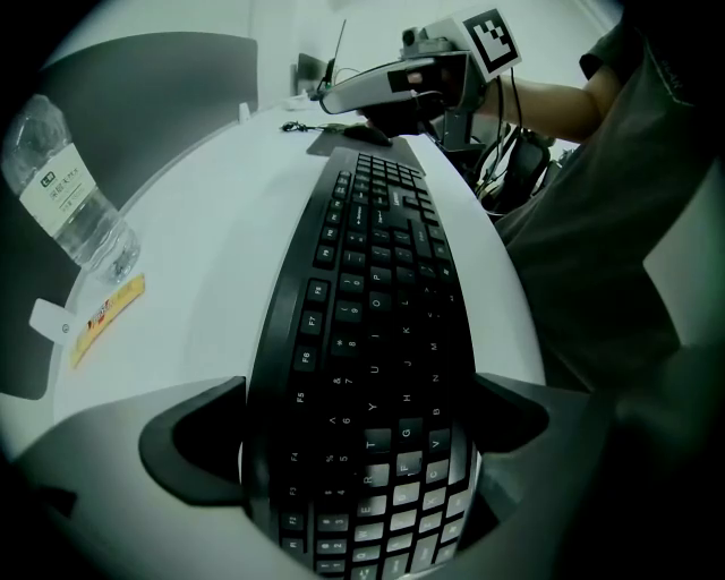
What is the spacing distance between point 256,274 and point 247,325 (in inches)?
1.85

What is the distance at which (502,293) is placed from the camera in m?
0.168

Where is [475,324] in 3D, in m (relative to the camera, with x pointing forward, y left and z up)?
(0.140, -0.105, -0.031)

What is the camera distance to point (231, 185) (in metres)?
0.201

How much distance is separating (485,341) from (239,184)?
0.375m

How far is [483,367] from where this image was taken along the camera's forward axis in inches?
4.97

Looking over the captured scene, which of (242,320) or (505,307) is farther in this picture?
(505,307)

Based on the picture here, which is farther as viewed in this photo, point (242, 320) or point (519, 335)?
point (519, 335)

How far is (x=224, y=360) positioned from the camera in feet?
0.318

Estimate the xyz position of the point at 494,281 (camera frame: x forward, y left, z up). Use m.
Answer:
(0.176, -0.160, 0.011)

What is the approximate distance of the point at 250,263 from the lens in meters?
0.141

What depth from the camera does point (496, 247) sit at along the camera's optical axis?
0.216 metres

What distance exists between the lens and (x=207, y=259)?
13.6cm

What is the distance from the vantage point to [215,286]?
0.125 metres

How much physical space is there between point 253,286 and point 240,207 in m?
0.129

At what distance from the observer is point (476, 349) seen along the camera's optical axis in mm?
127

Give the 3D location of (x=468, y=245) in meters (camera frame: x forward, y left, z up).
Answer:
(0.202, -0.142, 0.061)

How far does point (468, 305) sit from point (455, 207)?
0.197m

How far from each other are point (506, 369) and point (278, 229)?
0.266 metres

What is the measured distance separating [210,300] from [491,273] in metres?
0.298
